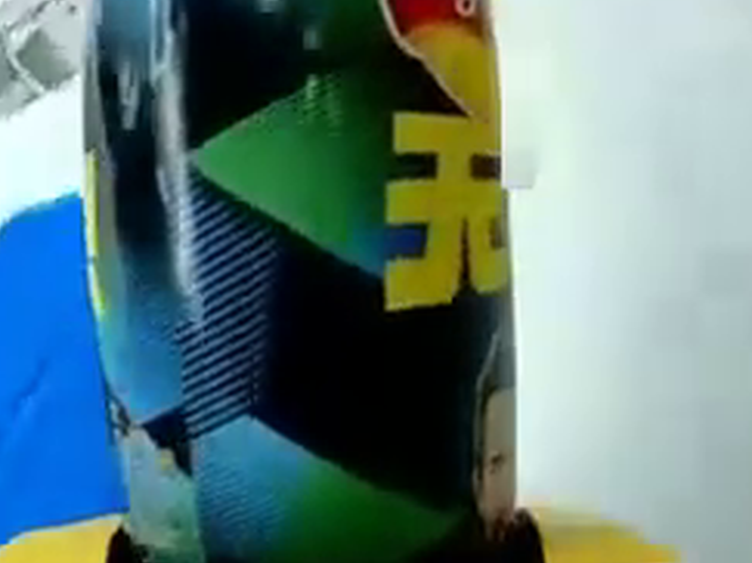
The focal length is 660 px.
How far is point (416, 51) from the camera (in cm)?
7.4
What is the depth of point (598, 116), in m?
0.23
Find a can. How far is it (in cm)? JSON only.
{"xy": [298, 214], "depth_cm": 7.0}
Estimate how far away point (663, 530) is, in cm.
11.6
